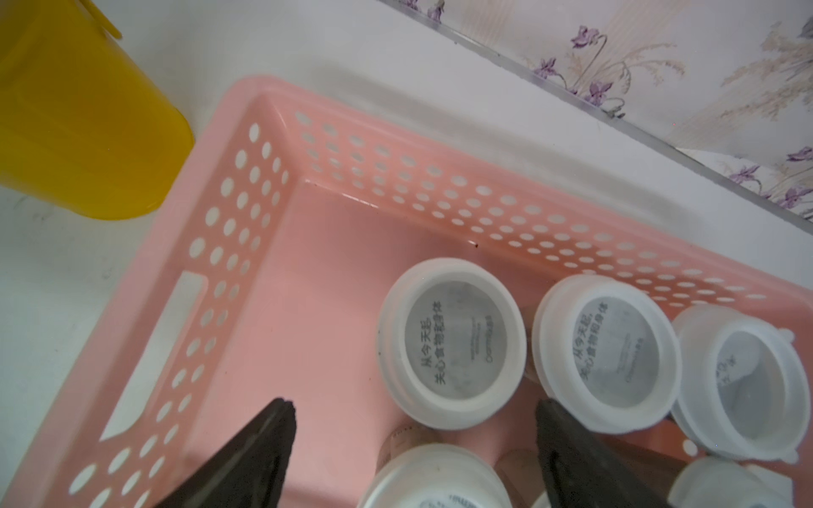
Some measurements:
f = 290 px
1. Teleop check — nudging the hand 11in forward, would it still be short of the pink basket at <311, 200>? (Y/N)
N
2. Out of the lid at <741, 409> and the white-lidded cup at <450, 321>, which is closer to the end effector?
white-lidded cup
3. Is the gripper lined up with the pink basket to within 2in? (Y/N)
N
